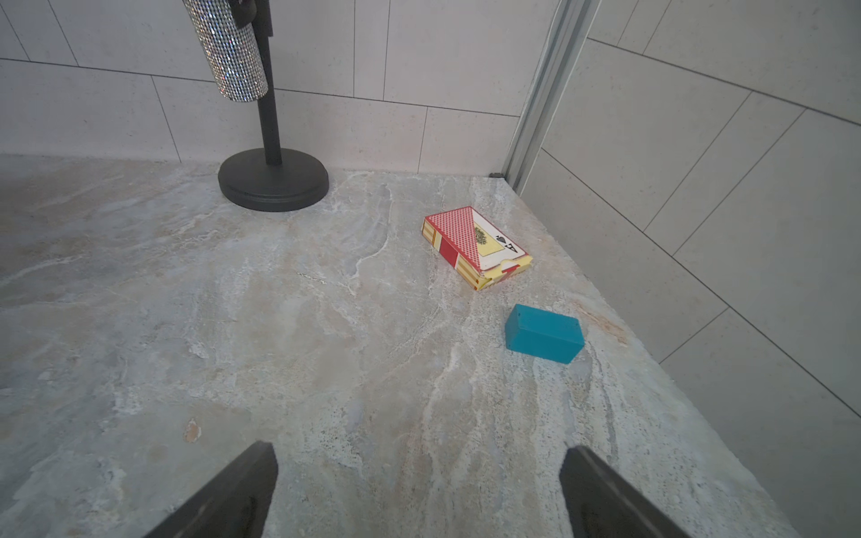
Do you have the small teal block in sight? yes
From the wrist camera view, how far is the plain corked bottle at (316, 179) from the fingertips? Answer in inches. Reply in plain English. I can't answer that: there isn't a plain corked bottle in the photo.
